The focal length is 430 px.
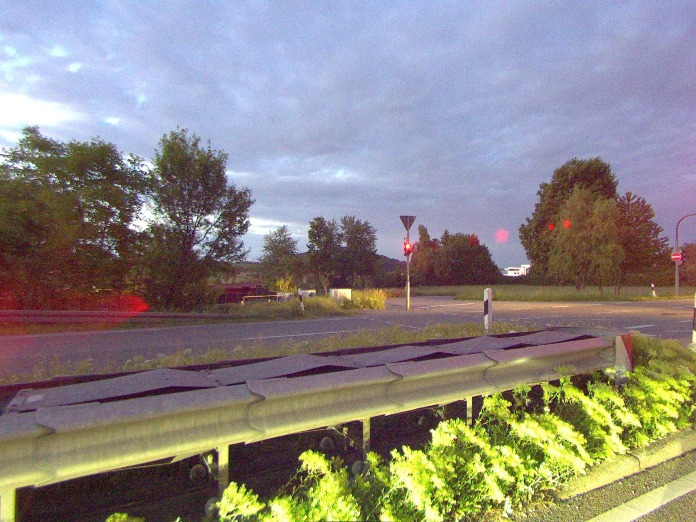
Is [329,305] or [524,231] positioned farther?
[524,231]

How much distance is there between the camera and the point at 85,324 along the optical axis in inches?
504

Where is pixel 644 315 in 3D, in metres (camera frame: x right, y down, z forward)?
(11.02, 1.94, 15.76)

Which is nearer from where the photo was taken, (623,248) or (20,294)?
(20,294)

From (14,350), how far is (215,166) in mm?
9370

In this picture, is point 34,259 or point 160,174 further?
point 160,174

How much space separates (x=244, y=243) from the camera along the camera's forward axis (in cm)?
1916

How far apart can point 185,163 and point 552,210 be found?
33.0 metres

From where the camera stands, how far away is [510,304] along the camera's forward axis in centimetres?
2352

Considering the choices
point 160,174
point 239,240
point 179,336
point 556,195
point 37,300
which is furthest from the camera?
point 556,195

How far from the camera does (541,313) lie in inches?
678

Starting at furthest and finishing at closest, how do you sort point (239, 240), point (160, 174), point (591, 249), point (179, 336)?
1. point (591, 249)
2. point (239, 240)
3. point (160, 174)
4. point (179, 336)

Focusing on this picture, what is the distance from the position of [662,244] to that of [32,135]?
4345 cm

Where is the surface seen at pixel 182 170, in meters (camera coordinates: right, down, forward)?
(-6.14, -3.24, 16.05)

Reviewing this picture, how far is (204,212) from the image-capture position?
18.2 m

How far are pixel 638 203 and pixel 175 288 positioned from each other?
125ft

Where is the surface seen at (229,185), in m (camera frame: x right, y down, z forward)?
(-4.72, -2.90, 17.16)

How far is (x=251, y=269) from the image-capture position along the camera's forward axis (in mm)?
73079

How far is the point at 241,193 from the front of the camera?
55.9ft

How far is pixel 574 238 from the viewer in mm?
33236

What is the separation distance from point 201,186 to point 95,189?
3.56m

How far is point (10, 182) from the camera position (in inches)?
617

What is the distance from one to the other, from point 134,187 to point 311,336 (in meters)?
8.98
